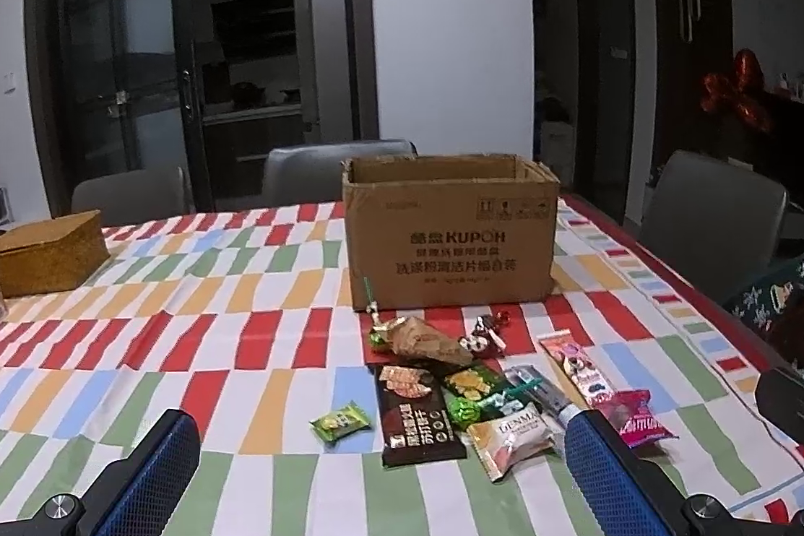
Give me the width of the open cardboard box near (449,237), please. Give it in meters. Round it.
Approx. 0.23 m.
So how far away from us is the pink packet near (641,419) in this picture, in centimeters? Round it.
Approx. 29 cm.
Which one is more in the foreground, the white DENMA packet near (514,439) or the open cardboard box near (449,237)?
The white DENMA packet.
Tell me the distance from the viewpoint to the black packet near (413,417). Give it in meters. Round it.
Approx. 0.34 m.
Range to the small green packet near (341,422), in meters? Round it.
Approx. 0.34 m.
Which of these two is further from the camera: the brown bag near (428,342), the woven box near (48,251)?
The woven box.
